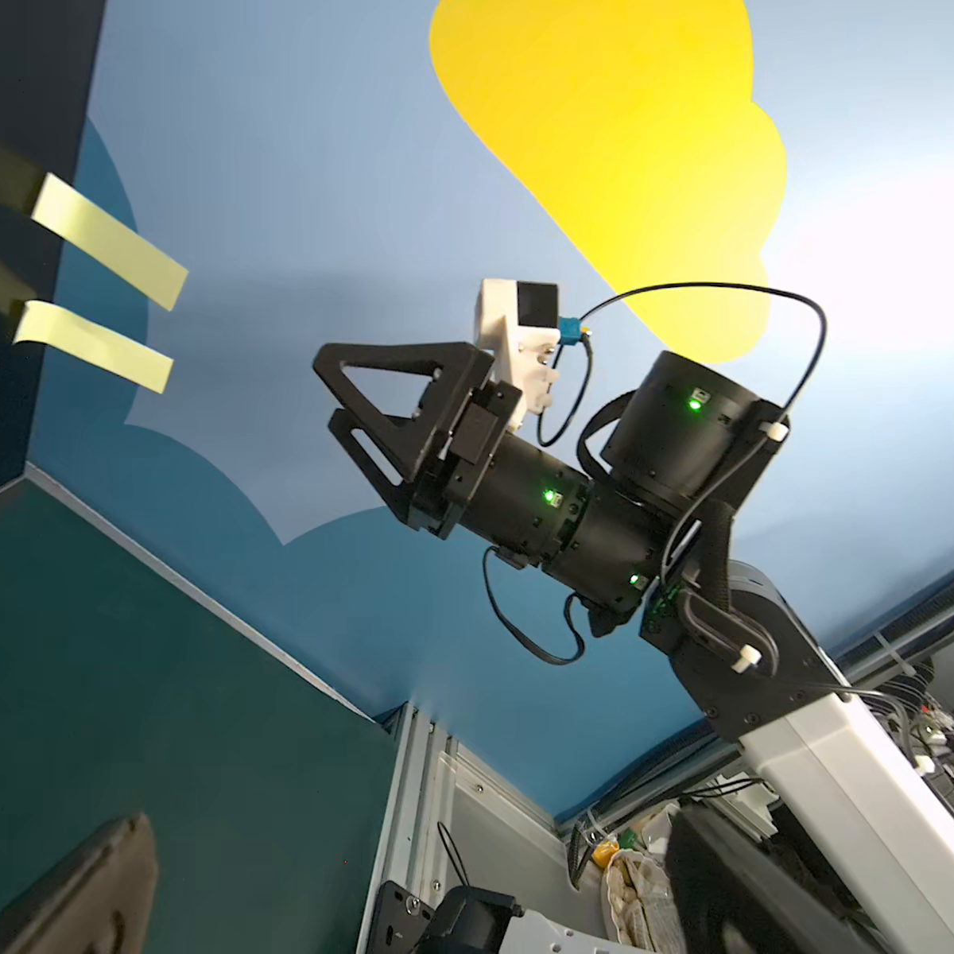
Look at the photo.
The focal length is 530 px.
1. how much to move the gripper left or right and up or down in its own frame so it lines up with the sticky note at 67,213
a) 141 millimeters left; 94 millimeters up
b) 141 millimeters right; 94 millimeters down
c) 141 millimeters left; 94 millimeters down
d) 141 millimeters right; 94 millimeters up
a
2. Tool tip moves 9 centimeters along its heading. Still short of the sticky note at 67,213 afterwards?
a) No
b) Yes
b
